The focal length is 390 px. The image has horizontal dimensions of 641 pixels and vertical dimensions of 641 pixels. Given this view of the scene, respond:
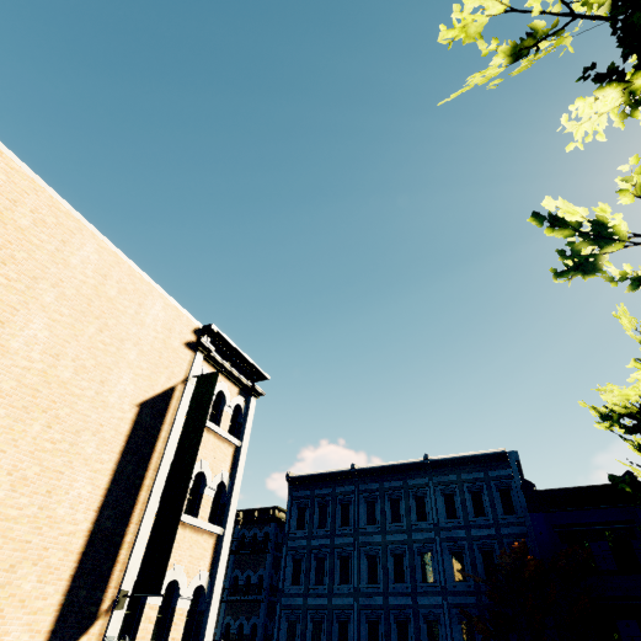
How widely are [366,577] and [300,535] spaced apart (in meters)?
5.12

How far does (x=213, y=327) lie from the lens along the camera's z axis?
12777mm

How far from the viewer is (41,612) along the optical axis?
24.1 feet

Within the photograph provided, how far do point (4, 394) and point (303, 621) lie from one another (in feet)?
76.2

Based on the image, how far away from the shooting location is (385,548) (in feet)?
78.4

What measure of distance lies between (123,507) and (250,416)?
525 centimetres

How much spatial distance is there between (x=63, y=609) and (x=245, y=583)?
2361cm

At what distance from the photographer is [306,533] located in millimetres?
26735

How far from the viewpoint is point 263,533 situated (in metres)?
29.0

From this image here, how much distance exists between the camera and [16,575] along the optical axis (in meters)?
7.13

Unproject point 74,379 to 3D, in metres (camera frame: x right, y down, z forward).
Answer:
(-5.15, 1.21, 8.68)

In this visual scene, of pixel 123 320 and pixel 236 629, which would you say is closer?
pixel 123 320

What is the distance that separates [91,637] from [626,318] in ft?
45.3

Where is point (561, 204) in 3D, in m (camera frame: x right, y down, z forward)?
(2.30, -1.10, 3.56)

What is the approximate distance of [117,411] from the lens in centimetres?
944

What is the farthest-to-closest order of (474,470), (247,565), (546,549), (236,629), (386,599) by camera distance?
(247,565) > (236,629) > (474,470) > (386,599) > (546,549)

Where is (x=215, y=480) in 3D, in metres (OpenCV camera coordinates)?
(-3.01, 4.63, 11.97)

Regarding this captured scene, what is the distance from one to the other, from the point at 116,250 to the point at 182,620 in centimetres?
919

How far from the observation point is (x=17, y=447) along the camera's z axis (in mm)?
7508

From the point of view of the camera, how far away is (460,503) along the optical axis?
23.4m

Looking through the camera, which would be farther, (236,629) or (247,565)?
(247,565)

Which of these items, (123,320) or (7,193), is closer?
(7,193)

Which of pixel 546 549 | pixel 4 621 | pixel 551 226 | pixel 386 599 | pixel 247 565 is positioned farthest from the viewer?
pixel 247 565
